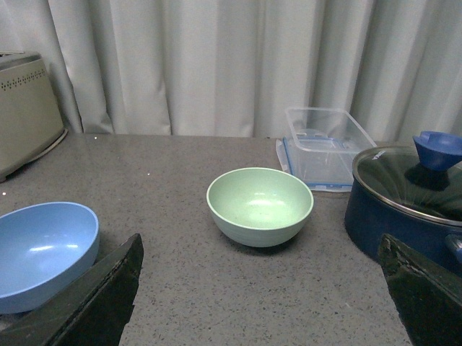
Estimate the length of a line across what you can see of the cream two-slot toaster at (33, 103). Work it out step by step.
Physical size ~ 21.6 cm
Opposite edges: (33, 52), (33, 158)
Size in the image = 158 - 52 = 106 px
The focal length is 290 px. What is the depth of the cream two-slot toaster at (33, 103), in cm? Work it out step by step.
Depth = focal length * physical size / size in the image = 290 * 21.6 / 106 = 59.1 cm
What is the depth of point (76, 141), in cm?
68.8
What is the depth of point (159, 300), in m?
0.306
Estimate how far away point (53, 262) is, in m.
0.351
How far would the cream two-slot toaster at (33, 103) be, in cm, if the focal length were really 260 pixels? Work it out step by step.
Depth = focal length * physical size / size in the image = 260 * 21.6 / 106 = 53.0 cm
